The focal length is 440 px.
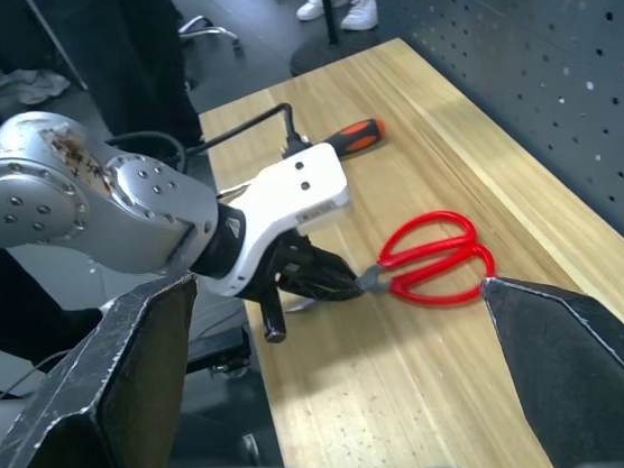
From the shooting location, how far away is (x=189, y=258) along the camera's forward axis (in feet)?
0.90

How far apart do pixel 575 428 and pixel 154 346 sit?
0.233 feet

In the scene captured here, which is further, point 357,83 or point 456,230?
point 357,83

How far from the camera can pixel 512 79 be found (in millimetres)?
408

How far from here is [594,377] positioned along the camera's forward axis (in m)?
0.07

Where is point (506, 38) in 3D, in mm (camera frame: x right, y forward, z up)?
(177, 400, 177)

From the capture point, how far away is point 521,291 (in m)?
0.09

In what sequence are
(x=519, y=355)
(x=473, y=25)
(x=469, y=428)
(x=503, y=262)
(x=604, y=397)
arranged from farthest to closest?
(x=473, y=25) > (x=503, y=262) > (x=469, y=428) > (x=519, y=355) > (x=604, y=397)

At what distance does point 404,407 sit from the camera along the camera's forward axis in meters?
0.30

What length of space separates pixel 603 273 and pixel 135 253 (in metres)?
0.33

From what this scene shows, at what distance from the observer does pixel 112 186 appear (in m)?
0.24

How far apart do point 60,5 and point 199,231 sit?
97.5 centimetres

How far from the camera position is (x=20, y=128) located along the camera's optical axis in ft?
0.70

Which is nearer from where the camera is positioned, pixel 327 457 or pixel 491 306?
pixel 491 306

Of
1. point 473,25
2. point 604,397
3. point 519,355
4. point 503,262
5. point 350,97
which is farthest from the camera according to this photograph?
point 350,97

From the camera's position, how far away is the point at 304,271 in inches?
12.47

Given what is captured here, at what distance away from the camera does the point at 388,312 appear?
1.138ft

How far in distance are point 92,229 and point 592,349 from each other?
23.4cm

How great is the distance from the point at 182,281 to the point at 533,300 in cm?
7.2

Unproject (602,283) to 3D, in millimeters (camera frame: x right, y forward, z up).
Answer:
(212, 320, -36)

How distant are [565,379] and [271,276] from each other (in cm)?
24.1

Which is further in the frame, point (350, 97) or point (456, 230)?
point (350, 97)

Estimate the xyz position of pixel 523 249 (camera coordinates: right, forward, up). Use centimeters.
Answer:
(16.9, 35.2, -1.3)
